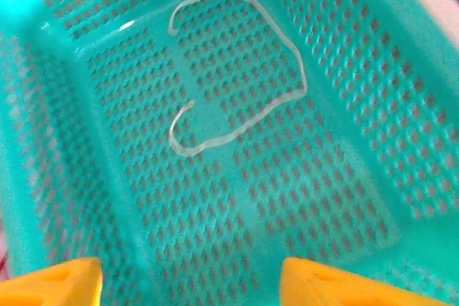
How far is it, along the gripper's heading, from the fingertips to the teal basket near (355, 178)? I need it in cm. ~15.5 cm
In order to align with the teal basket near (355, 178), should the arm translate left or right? right
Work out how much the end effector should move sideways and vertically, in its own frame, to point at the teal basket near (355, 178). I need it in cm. right: 12.0 cm / down: 6.7 cm
